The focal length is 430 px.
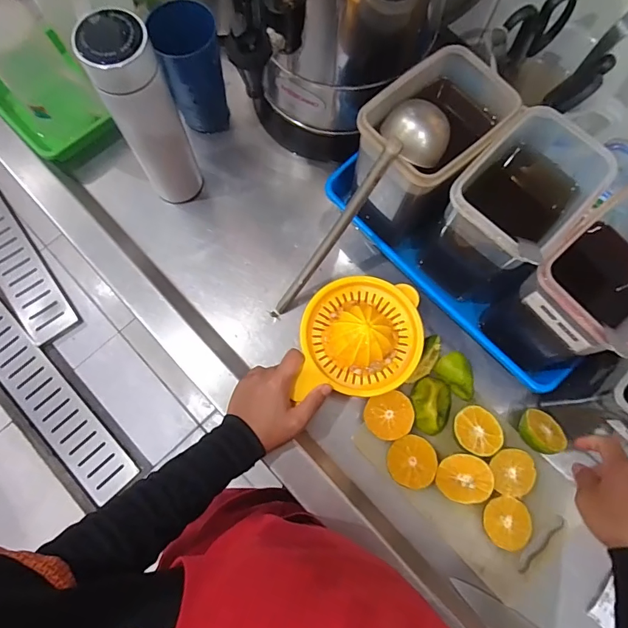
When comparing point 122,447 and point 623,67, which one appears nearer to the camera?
point 623,67

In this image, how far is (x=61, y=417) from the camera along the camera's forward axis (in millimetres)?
1250

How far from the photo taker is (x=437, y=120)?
15.43 inches

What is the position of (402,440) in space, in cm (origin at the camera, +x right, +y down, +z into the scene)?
(9.7, 13.9, 46.9)

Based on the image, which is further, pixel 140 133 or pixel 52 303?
pixel 52 303

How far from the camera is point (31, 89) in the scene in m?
0.514

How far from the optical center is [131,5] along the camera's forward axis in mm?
514

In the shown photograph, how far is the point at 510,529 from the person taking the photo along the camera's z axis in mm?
451

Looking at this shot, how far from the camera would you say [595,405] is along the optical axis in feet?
1.357

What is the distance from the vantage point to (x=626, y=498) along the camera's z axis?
0.350 m

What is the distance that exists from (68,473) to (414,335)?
118.4cm

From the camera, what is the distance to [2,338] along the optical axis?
125.9cm

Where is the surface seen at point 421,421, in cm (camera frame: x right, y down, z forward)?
(12.1, 12.1, 48.0)

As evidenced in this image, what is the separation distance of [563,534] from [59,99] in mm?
792

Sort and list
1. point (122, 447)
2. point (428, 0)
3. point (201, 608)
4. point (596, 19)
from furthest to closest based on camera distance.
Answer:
point (122, 447)
point (596, 19)
point (428, 0)
point (201, 608)

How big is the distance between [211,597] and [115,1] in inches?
23.11

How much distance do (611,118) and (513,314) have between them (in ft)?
0.720

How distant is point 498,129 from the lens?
403 millimetres

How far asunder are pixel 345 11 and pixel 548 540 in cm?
60.1

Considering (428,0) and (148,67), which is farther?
(428,0)

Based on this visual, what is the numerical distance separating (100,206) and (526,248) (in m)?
0.500

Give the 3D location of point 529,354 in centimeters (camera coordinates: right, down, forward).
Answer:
(24.5, 4.6, 48.7)

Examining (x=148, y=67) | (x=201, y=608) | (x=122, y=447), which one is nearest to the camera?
(x=201, y=608)
